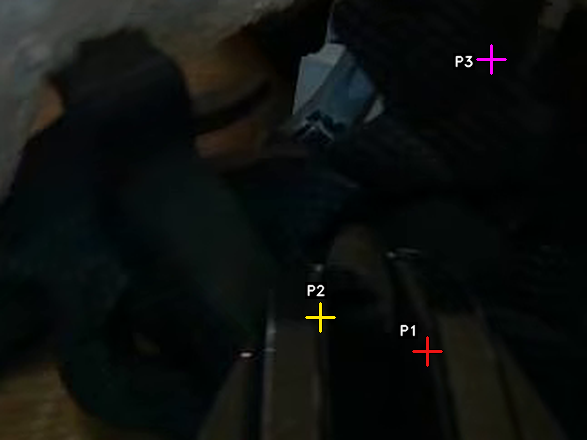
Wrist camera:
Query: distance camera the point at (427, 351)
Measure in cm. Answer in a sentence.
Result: It's about 7.9 cm away.
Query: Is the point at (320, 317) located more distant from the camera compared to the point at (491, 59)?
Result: No
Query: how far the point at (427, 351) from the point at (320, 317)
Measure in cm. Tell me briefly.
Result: Around 1.3 cm, point to point.
